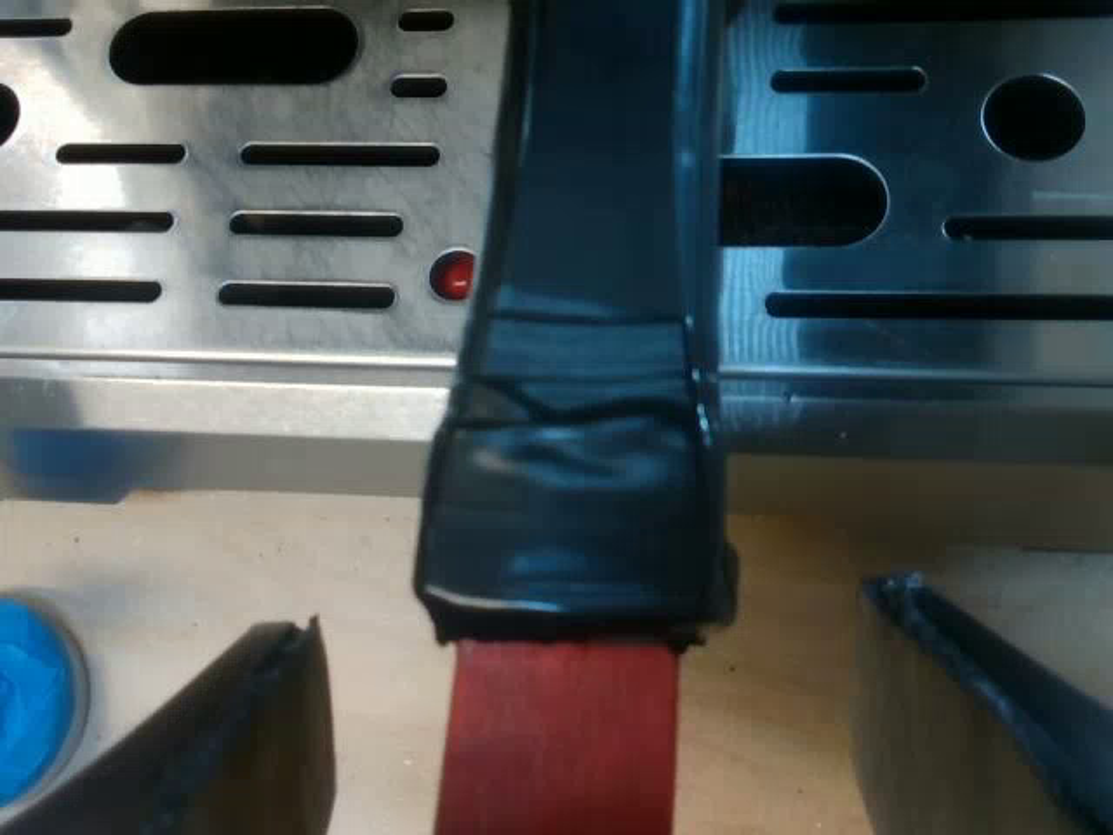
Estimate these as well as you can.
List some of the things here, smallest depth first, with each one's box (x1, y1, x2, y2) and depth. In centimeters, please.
- black and red handle: [416, 0, 736, 835], 8.7 cm
- blue round lid: [0, 598, 77, 805], 24.4 cm

